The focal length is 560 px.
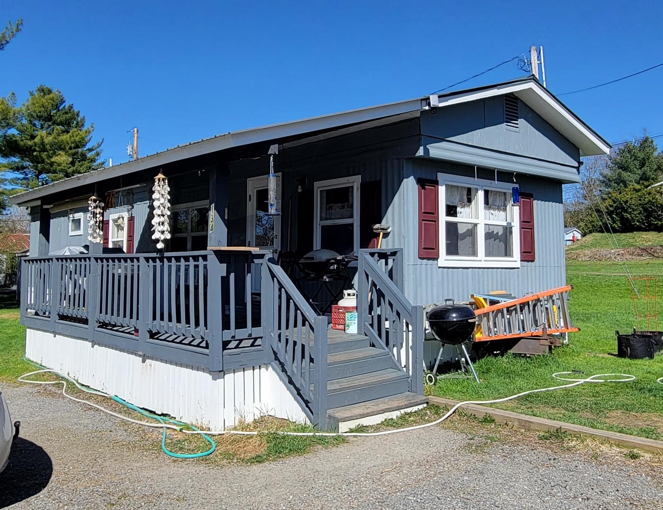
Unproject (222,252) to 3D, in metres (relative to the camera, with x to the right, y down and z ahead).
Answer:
(-1.02, -0.02, 5.21)

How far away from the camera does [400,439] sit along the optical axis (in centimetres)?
469

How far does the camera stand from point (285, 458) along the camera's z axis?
14.2ft

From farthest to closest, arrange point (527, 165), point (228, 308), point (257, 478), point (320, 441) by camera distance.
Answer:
point (527, 165)
point (228, 308)
point (320, 441)
point (257, 478)

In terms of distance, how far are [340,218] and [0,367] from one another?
18.5 ft

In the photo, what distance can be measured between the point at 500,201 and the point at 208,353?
16.5ft

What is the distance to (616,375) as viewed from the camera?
22.3 feet

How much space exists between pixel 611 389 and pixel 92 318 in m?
6.24

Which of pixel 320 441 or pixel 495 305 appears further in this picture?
pixel 495 305

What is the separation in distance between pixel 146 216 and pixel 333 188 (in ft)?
15.9

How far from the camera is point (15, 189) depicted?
78.9ft

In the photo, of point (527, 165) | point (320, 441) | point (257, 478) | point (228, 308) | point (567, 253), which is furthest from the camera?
point (567, 253)

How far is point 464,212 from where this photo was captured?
7742mm

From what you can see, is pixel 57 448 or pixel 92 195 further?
pixel 92 195

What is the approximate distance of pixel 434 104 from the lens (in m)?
6.31

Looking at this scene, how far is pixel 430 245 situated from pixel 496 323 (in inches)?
50.4

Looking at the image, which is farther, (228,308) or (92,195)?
(92,195)

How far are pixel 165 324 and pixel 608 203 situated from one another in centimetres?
2983

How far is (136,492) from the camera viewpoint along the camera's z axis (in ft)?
12.3

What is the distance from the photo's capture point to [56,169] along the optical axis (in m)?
24.6

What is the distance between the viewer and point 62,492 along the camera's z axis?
3.79 metres

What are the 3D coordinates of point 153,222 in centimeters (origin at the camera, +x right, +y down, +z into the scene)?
(-200, -37, 629)

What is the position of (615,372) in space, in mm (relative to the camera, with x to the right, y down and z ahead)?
(3587, 1485, 7039)
